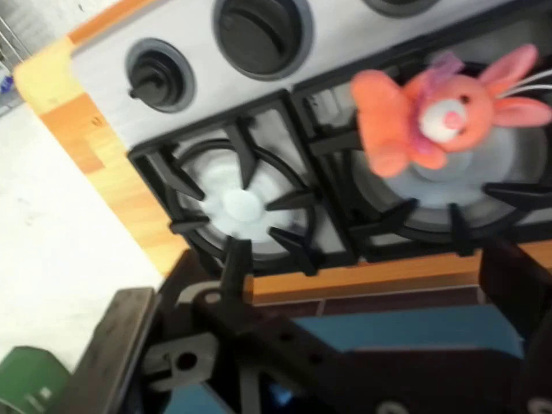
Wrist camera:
the depth at the point at 23,353?
Around 210.7 cm.
Which is nearer to us in this shot, the point at 296,134 or the point at 438,16?
The point at 438,16.
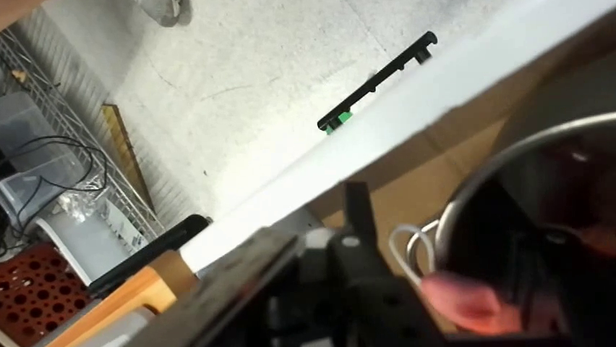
the depth at the point at 23,155?
Around 116.2 cm.
Which is nearer to us in this shot, the point at 411,219 or the point at 6,179?
The point at 411,219.
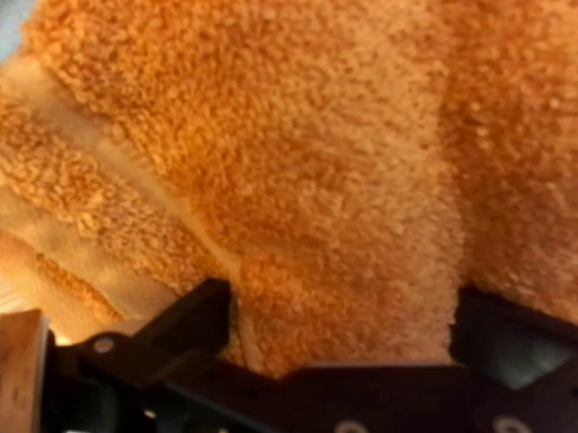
the depth at the point at 371,174?
Around 11.5 cm.
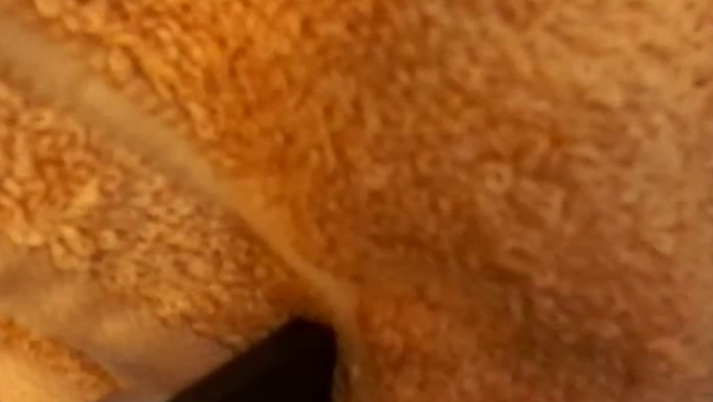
the depth at the point at 608,64?
Around 10.5 cm.
